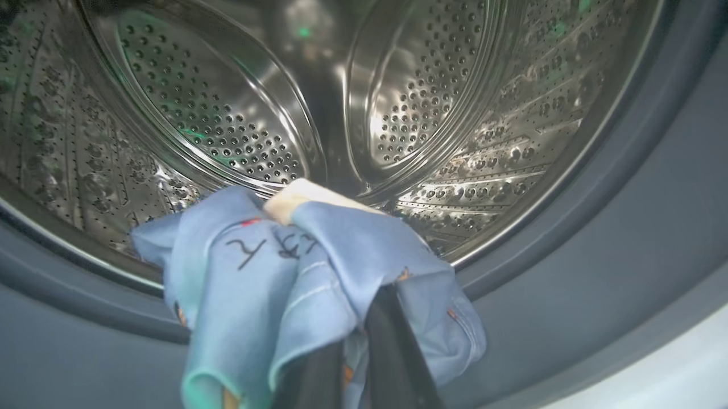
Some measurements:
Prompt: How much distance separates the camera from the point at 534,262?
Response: Approximately 0.138 metres.

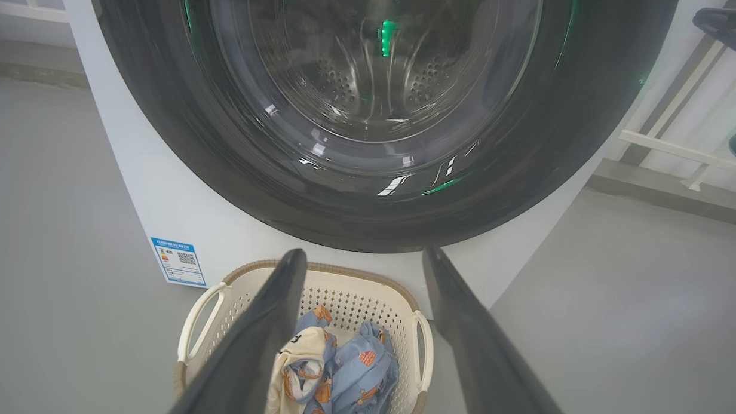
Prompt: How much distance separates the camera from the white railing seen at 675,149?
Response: Approximately 1.119 metres.

